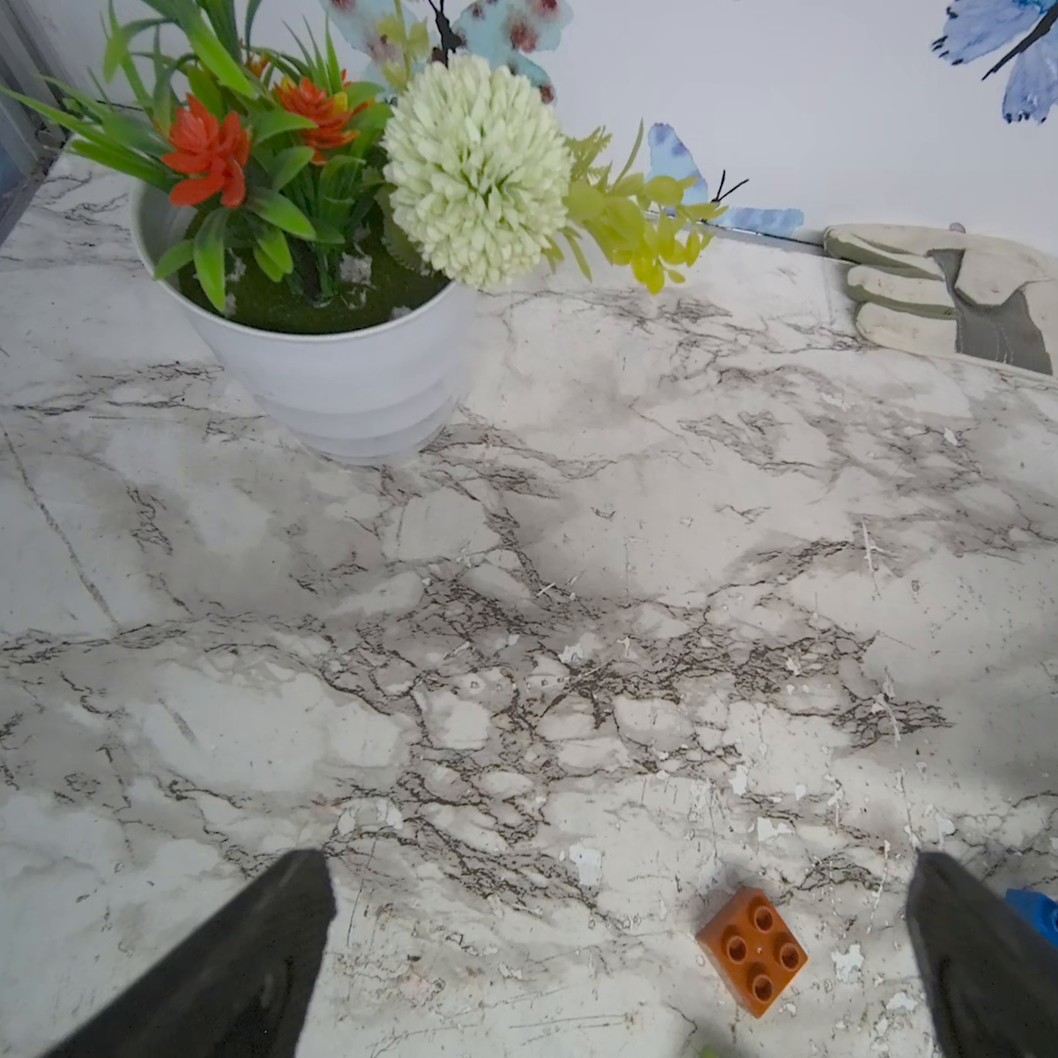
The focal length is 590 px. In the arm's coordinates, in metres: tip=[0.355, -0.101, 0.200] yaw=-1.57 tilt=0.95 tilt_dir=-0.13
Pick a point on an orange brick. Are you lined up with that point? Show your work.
Orange brick: at (755, 949)
Where the gripper would land if lowered vertically: (531, 868)
Error right in the image ~ 0.092 m
Error up in the image ~ -0.028 m
Image right, in the arm's axes = (cos(yaw), sin(yaw)) = (cos(-1.57), sin(-1.57)) = (0.001, -1.000)
Image up, in the arm's axes = (-sin(yaw), cos(yaw)) = (1.000, 0.001)
Move = error right * image right + error up * image up = 0.092 * (0.001, -1.000) + (-0.028) * (1.000, 0.001) = (-0.028, -0.092) m
Target = tip + move = (0.355, -0.101) + (-0.028, -0.092) = (0.327, -0.193) m
Distance to move = sqrt((-0.028)**2 + (-0.092)**2) = 0.096 m
Lined up (within 0.02 m)? 0.096 >= 0.02, so no
